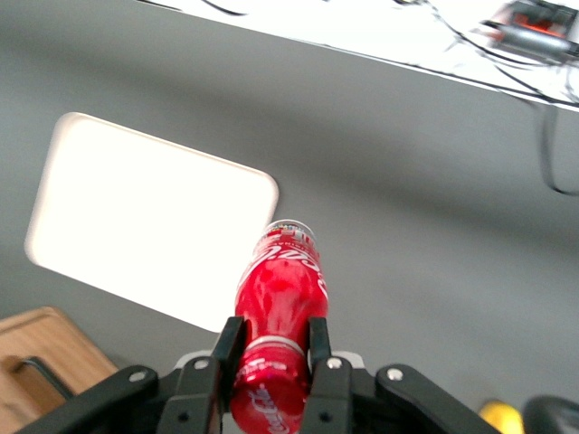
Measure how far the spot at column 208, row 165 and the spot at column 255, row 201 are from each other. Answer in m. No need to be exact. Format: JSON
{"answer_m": 0.10}
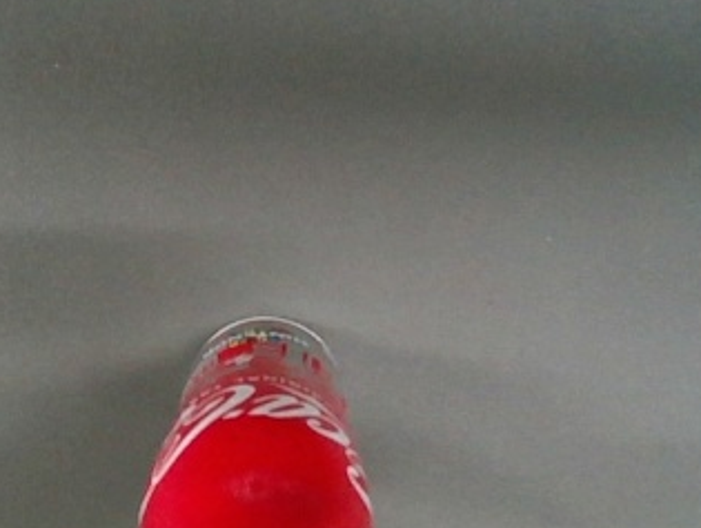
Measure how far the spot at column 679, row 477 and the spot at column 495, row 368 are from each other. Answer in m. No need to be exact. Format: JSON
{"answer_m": 0.08}
